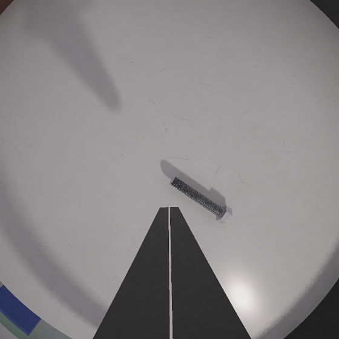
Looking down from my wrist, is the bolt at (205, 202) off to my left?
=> nope
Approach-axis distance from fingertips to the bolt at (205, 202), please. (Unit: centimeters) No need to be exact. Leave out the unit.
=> 5
